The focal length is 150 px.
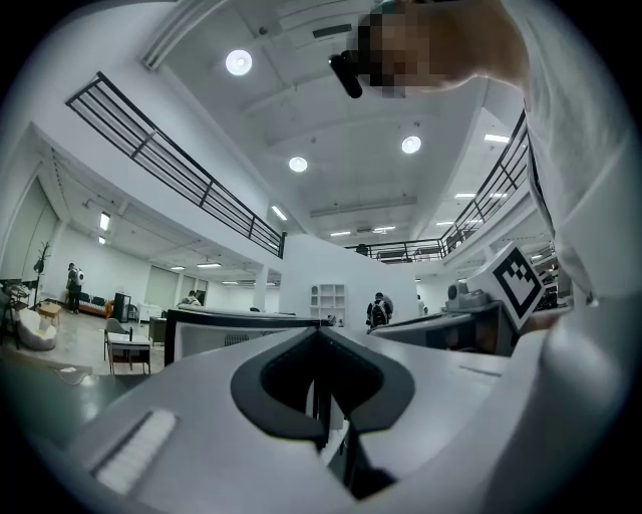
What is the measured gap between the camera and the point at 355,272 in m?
4.208

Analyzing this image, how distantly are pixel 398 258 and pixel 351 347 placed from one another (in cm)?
681.3

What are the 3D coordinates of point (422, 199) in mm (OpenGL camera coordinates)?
(4908, 2507, -5962)

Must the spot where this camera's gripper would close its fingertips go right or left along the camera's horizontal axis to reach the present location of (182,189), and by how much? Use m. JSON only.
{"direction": "left", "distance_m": 2.514}

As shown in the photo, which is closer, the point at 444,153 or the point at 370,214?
the point at 444,153

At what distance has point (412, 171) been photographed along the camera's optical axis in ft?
15.924

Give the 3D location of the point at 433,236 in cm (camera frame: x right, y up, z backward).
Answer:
(706.9, 102.0, -779.5)

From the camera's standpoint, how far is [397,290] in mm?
3727

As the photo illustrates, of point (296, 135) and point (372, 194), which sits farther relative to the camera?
point (372, 194)

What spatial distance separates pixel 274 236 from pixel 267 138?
3.332 m

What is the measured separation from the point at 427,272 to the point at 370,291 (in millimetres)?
2799

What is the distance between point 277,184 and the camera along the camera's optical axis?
16.995 ft

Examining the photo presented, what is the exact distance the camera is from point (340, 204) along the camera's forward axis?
6892 mm

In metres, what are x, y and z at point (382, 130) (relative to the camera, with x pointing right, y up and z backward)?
(2.021, 3.793, -3.670)

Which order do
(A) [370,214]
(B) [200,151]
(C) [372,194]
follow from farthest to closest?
(A) [370,214] → (C) [372,194] → (B) [200,151]

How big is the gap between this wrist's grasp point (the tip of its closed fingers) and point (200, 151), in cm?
411.3

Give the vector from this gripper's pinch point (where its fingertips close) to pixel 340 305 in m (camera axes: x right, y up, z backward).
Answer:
(0.628, -1.361, -3.810)

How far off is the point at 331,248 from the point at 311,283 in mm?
1267

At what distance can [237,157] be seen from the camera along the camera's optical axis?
356.1 centimetres

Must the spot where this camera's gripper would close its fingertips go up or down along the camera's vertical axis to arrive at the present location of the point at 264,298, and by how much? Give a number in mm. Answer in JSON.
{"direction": "down", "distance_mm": 1182}

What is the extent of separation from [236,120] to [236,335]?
193.31 inches

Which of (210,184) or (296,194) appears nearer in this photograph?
(210,184)

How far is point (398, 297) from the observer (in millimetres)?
3650

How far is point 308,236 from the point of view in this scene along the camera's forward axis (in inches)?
206.30

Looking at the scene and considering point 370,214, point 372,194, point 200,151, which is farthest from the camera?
point 370,214

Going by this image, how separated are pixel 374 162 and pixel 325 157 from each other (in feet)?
5.837

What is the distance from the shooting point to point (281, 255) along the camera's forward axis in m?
5.252
